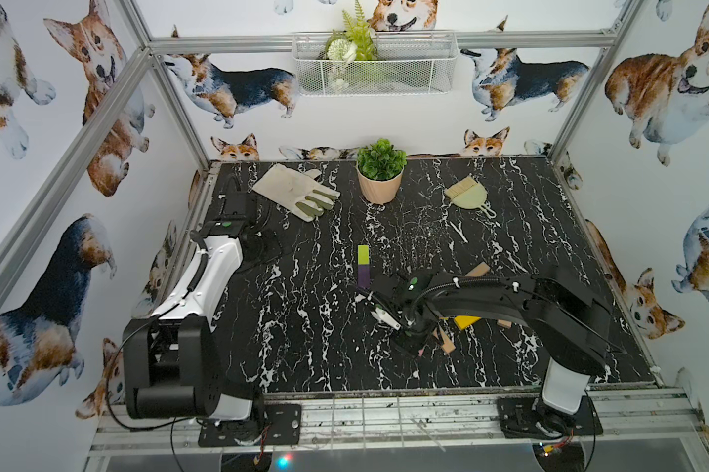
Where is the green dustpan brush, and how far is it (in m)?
(470, 194), 1.145 m
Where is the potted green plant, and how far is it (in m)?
(380, 166), 1.036 m
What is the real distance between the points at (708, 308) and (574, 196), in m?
0.519
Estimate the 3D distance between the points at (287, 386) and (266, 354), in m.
0.088
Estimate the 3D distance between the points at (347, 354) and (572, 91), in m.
0.967
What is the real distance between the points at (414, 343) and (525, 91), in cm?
78.8
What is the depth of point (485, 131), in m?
1.212
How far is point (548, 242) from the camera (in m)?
1.037
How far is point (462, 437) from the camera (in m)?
0.747
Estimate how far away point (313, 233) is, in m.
1.058
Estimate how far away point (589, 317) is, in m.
0.496
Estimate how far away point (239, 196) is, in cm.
71.2
